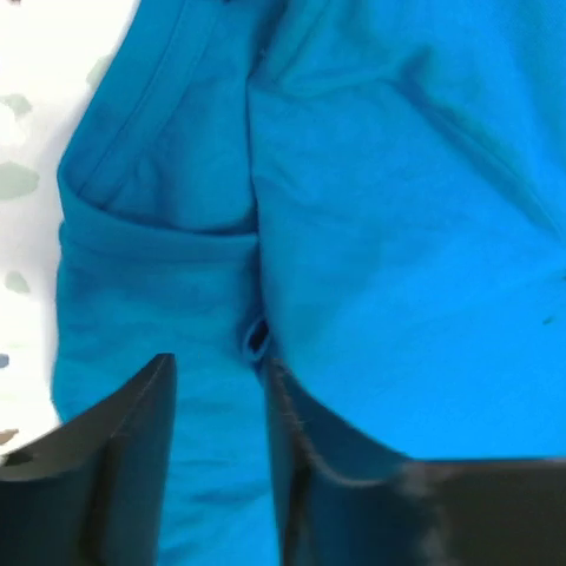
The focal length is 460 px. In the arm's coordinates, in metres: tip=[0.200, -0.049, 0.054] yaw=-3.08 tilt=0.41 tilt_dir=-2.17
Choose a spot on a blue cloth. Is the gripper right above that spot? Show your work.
Blue cloth: pixel (383, 171)
Where the gripper would land: (193, 293)
Gap right in the picture ≈ 0.076 m
Gap up in the picture ≈ 0.045 m
Picture right, in the arm's axes = (cos(yaw), sin(yaw)) = (cos(-3.08), sin(-3.08)) = (-0.998, -0.062)
Picture up, in the arm's axes = (-sin(yaw), cos(yaw)) = (0.062, -0.998)
Move = gap right × picture right + gap up × picture up = 0.076 × (-0.998, -0.062) + 0.045 × (0.062, -0.998) = (-0.073, -0.050) m
New position = tip + move = (0.200, -0.049) + (-0.073, -0.050) = (0.127, -0.099) m
Distance to move = √((-0.073)² + (-0.050)²) = 0.088 m
Lined up (within 0.02 m)? 0.088 ≥ 0.02, so no
